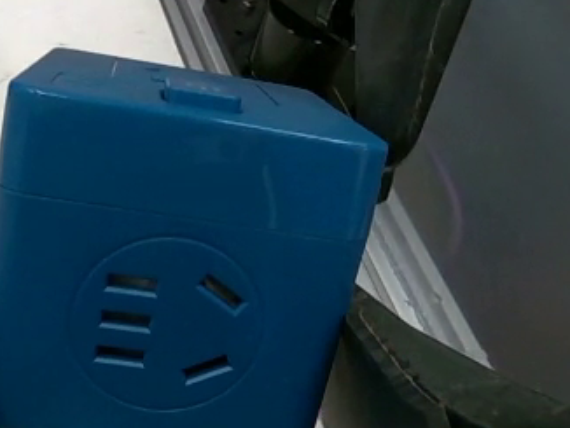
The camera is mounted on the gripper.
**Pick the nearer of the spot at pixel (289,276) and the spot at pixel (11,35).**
the spot at pixel (289,276)

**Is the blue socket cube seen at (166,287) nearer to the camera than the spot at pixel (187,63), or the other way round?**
the blue socket cube seen at (166,287)

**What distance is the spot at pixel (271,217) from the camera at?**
roughly 10.7 cm

